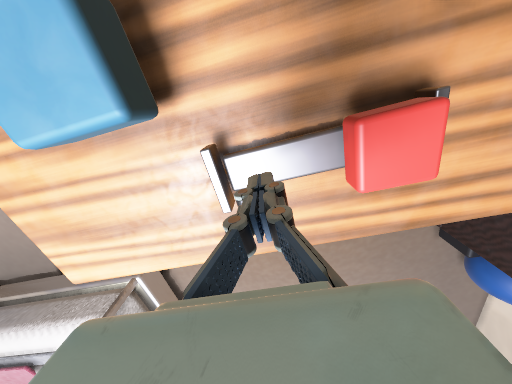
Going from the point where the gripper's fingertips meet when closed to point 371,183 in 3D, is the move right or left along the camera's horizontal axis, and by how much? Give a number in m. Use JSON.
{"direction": "right", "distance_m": 0.129}

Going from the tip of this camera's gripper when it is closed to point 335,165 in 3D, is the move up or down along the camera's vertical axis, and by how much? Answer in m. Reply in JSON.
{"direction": "up", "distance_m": 0.039}

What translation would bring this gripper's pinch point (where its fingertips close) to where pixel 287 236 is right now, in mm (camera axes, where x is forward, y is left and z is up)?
(-81, -9, -21)

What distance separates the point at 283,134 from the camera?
0.276 m

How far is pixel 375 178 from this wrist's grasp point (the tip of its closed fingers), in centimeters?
13.8

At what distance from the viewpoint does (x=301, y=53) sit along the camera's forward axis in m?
0.233

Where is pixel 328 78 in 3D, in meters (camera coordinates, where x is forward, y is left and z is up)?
(0.244, -0.096, 0.151)

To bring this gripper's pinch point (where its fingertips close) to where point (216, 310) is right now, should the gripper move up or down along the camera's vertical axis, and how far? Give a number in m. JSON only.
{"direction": "down", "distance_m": 0.029}

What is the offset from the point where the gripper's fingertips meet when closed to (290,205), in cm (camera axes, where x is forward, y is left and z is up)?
(15.7, -5.6, -2.4)

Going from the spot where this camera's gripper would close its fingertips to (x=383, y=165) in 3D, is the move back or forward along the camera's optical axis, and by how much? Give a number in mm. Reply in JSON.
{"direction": "forward", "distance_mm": 34}

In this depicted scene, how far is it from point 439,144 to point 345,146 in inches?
3.50

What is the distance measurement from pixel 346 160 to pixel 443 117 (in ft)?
0.308

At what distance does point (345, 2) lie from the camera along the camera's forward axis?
21.1 centimetres

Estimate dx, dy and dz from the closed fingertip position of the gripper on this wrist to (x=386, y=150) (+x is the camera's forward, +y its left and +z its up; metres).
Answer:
(0.027, -0.134, 0.045)

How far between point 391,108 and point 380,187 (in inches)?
3.36

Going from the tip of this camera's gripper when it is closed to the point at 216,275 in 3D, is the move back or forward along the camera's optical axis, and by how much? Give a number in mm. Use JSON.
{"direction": "back", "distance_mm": 85}

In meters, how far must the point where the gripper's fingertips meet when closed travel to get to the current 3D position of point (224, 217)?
0.192

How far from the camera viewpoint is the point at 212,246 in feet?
1.233

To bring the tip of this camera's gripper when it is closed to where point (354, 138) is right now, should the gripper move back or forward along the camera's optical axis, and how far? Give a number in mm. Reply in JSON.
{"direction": "forward", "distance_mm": 29}

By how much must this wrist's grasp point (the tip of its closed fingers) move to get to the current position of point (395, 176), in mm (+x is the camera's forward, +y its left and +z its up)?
(39, -153, 18)
